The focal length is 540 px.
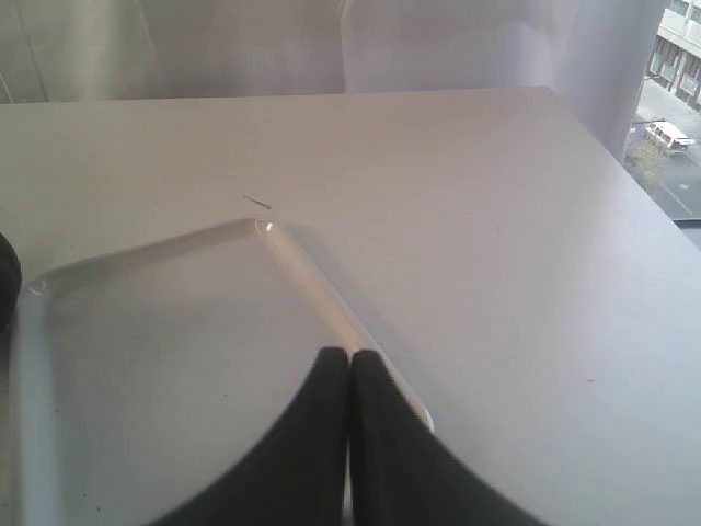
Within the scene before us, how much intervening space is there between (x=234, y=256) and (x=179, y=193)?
0.12 meters

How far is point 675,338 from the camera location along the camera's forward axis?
1.155 ft

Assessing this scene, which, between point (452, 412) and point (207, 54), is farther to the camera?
point (207, 54)

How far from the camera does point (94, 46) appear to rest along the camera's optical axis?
0.65 meters

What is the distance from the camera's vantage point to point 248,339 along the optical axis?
35.9cm

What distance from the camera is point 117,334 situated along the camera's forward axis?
0.37 meters

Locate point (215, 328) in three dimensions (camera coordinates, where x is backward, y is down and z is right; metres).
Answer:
(-0.368, 0.062, -0.092)

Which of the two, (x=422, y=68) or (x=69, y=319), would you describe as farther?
(x=422, y=68)

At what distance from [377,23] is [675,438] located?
0.53 metres

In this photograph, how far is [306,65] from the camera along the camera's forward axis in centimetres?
68.0

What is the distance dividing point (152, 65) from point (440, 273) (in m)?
0.47

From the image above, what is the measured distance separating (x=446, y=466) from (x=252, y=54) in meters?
0.66

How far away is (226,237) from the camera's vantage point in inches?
17.91

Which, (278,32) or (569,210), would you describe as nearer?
(569,210)

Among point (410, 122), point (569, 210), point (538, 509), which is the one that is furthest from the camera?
point (410, 122)

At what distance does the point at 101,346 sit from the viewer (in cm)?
35.8

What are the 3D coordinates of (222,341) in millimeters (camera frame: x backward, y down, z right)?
(-358, 69, -84)

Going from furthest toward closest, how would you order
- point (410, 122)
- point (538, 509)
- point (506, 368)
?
point (410, 122) > point (506, 368) > point (538, 509)

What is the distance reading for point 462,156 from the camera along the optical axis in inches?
22.21

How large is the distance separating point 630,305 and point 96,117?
0.61 meters

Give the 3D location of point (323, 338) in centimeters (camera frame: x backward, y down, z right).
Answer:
(-35.8, 6.7, -1.7)

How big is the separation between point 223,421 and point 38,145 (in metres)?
0.46

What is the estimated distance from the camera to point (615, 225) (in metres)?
0.46
